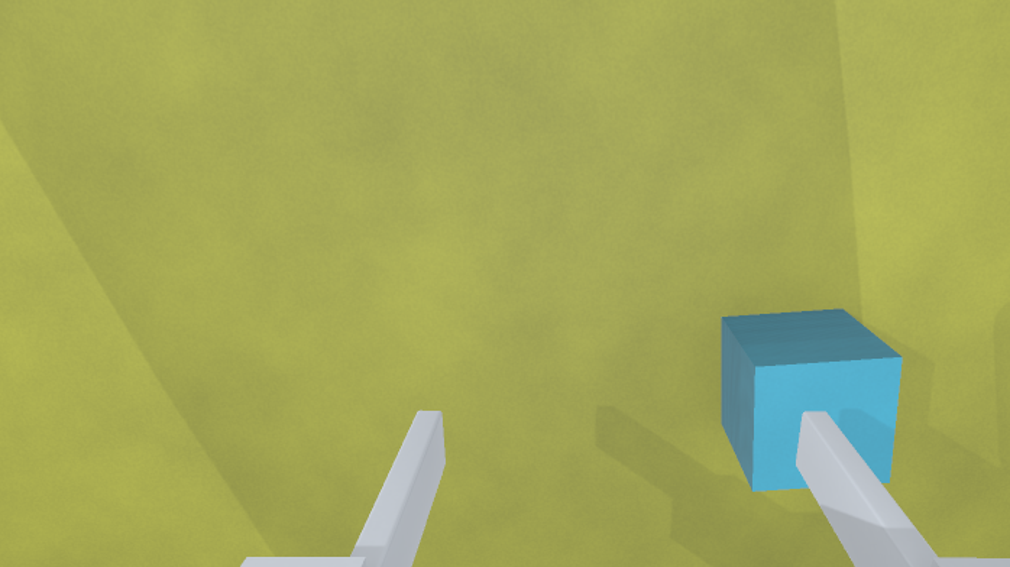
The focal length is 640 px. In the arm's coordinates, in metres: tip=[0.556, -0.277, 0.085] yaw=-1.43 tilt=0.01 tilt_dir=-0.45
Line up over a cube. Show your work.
Cube: pixel (800, 378)
Going straight down, the gripper lands at: (606, 338)
Error right in the image: about 0.042 m
Error up in the image: about 0.004 m
Image right, in the arm's axes = (cos(yaw), sin(yaw)) = (cos(-1.43), sin(-1.43)) = (0.140, -0.990)
Image up, in the arm's axes = (-sin(yaw), cos(yaw)) = (0.990, 0.140)
Move = error right * image right + error up * image up = 0.042 * (0.140, -0.990) + 0.004 * (0.990, 0.140) = (0.010, -0.041) m
Target = tip + move = (0.556, -0.277) + (0.010, -0.041) = (0.566, -0.318) m
Distance to move = sqrt(0.010^2 + (-0.041)^2) = 0.042 m
Lined up to begin with (within 0.02 m)? 0.042 >= 0.02, so no
